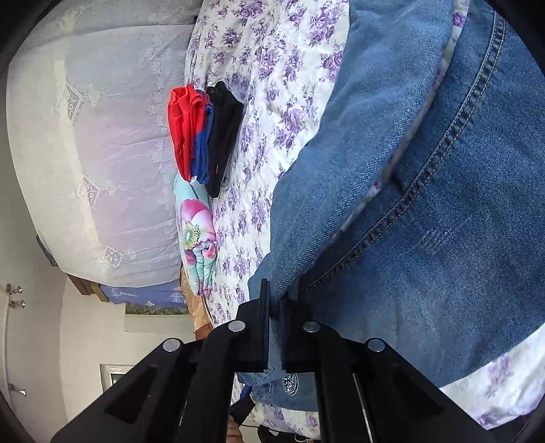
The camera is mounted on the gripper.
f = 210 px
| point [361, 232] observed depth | 14.9 centimeters |
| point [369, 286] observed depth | 14.1 centimeters |
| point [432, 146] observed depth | 9.0 centimeters |
